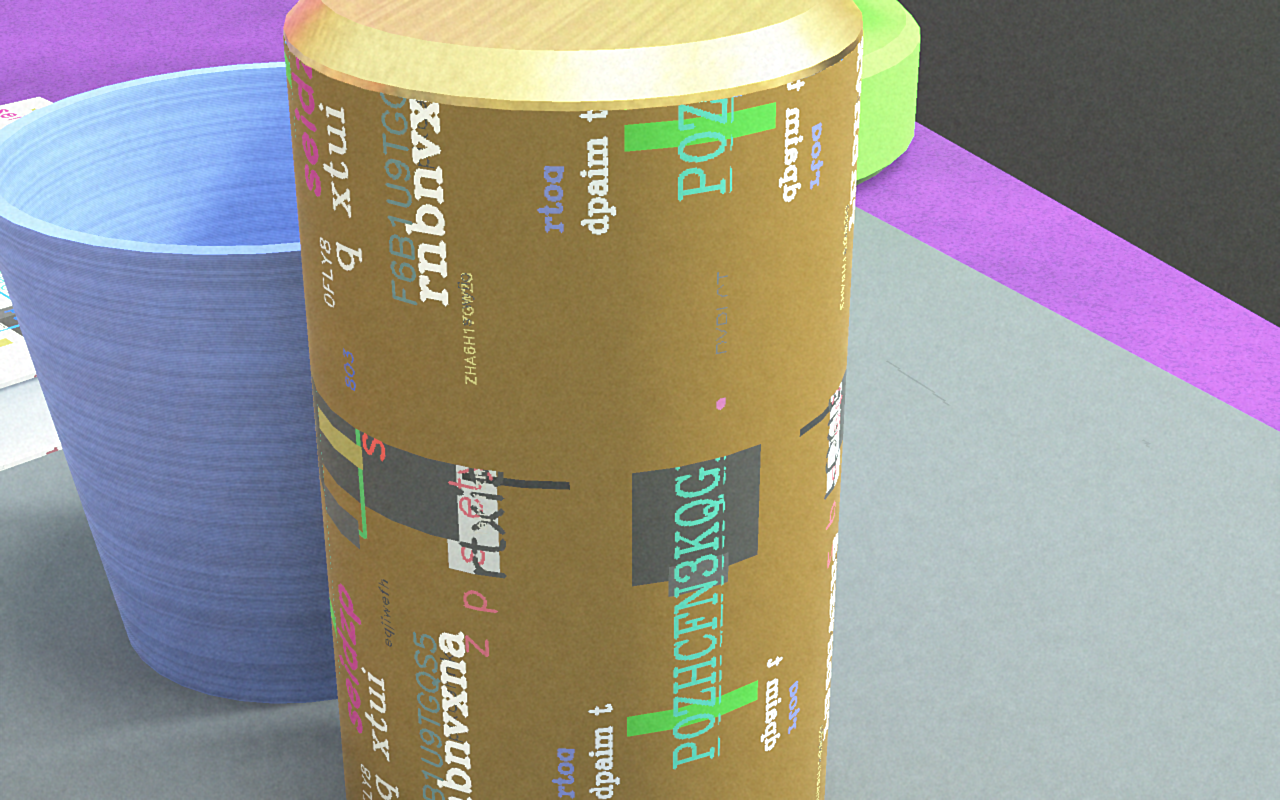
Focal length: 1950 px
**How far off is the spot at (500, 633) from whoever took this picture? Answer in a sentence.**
Judging by eye, the spot at (500, 633) is 22.4 cm from the camera.

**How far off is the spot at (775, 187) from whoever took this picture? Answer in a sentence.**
Judging by eye, the spot at (775, 187) is 20.7 cm from the camera.

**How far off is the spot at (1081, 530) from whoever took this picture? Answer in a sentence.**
Judging by eye, the spot at (1081, 530) is 35.3 cm from the camera.

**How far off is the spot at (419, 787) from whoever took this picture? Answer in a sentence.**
Judging by eye, the spot at (419, 787) is 24.0 cm from the camera.

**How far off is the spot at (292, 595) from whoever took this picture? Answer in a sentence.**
Judging by eye, the spot at (292, 595) is 29.2 cm from the camera.

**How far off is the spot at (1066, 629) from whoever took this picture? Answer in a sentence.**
Judging by eye, the spot at (1066, 629) is 32.4 cm from the camera.

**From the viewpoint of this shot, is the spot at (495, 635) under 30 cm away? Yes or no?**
yes

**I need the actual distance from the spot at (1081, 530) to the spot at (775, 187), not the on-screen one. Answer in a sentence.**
The vector from the spot at (1081, 530) to the spot at (775, 187) has a length of 16.6 cm.

